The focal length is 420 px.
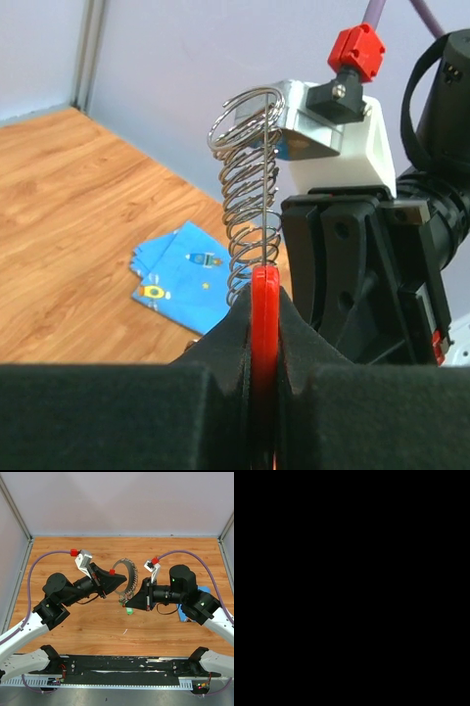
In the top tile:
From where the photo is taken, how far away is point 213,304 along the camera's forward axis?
61.4 centimetres

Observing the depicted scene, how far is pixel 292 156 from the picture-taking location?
0.211 m

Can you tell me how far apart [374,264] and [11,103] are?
0.796 m

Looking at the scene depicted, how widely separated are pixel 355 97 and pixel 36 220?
0.567 m

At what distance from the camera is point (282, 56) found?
71.3cm

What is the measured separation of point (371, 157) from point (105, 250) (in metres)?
0.513

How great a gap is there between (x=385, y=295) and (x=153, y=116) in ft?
2.532

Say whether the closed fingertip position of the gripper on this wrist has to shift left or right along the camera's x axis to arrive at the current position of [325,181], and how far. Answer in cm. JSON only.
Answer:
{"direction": "right", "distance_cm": 3.5}

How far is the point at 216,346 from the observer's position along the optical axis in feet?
0.297

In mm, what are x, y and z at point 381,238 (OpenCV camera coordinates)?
(67, 2, 189)

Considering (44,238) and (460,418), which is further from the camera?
(44,238)

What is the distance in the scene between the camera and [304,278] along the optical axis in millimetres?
210

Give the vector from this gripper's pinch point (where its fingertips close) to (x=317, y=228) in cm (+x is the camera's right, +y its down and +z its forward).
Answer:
(2.9, -2.3, 5.5)

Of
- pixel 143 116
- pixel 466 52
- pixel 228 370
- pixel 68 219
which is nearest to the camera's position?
pixel 228 370

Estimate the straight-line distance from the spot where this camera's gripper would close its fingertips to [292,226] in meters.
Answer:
0.069

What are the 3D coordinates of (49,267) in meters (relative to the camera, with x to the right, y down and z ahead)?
(-0.244, 0.044, 0.579)

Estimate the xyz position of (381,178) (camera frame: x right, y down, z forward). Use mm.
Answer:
(69, -26, 193)

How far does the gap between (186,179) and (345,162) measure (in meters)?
0.733

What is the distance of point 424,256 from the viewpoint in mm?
191

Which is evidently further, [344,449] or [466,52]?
[466,52]

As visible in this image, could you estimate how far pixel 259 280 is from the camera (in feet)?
0.309

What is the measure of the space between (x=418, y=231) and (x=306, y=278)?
5.8 centimetres

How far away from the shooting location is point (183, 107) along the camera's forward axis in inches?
33.07

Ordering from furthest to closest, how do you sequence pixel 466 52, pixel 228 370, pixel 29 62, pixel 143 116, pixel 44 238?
pixel 143 116 → pixel 29 62 → pixel 44 238 → pixel 466 52 → pixel 228 370

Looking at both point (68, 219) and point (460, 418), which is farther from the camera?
point (68, 219)

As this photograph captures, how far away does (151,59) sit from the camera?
2.707ft

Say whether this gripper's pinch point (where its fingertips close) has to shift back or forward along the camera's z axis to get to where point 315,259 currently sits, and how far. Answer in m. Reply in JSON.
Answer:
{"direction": "forward", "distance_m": 0.055}
